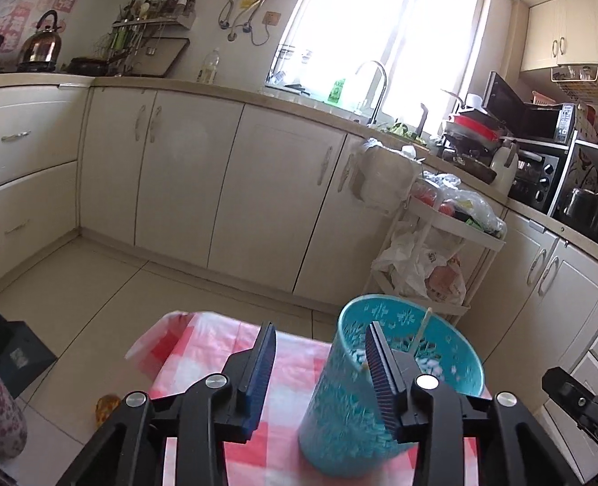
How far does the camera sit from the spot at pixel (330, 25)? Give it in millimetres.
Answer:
1222 mm
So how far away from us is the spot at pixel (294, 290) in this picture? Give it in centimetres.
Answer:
112.6 cm
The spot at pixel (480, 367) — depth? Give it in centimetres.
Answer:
17.1 cm
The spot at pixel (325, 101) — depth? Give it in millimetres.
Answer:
1345 mm
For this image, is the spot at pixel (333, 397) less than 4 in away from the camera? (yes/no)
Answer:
no
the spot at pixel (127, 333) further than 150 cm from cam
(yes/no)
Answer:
no
